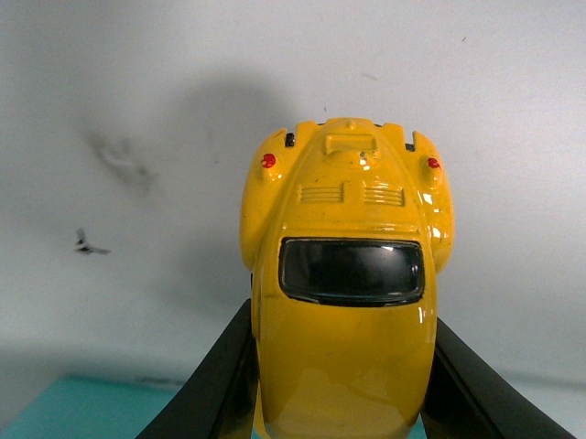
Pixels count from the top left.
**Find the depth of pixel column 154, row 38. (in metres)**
0.13 m

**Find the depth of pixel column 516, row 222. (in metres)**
0.15 m

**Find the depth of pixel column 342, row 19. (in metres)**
0.12 m

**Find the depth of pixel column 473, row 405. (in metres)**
0.06 m

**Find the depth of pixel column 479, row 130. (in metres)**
0.13 m

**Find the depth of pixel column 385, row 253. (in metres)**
0.07 m

